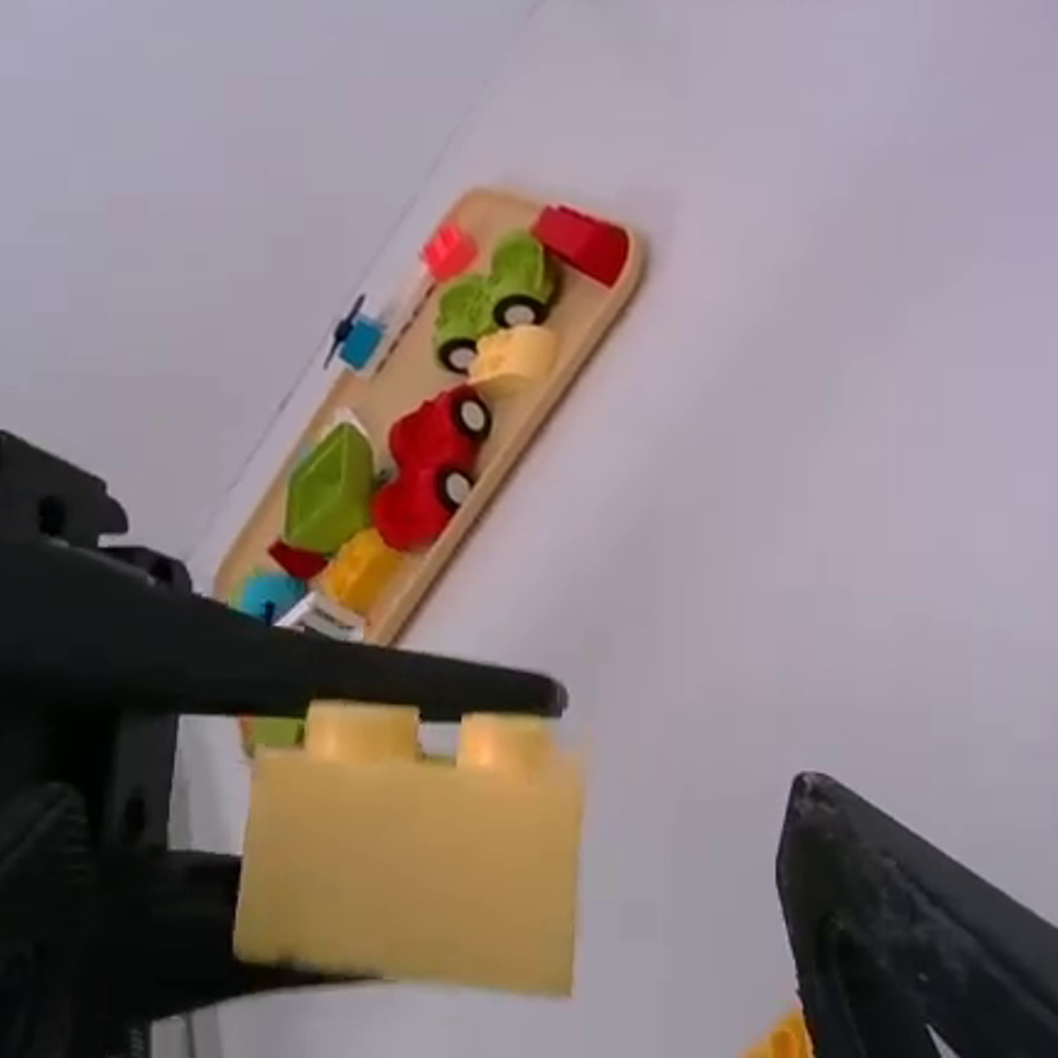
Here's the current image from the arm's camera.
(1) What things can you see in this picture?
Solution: There is a black gripper, a pale yellow toy brick, and a tan tray holding toy vehicles and colourful blocks on a pale surface.
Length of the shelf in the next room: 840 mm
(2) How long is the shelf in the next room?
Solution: The shelf in the next room is 840 mm long.
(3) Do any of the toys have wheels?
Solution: Yes, some of the toys have wheels.
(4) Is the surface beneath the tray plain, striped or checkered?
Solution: Plain
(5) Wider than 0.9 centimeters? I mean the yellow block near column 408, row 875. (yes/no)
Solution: Yes
